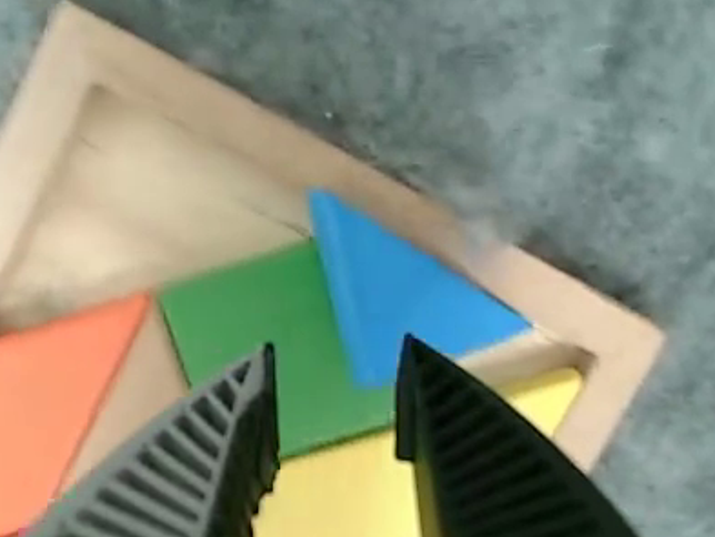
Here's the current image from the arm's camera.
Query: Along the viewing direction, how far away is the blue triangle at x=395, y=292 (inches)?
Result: 5.7 in
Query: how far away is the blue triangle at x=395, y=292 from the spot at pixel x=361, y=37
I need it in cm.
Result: 4.5 cm
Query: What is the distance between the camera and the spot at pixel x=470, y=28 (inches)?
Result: 5.8 in
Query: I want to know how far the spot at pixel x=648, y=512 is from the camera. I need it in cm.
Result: 16.3 cm
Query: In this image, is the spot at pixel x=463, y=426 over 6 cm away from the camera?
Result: Yep
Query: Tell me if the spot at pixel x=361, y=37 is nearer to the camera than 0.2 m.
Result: Yep
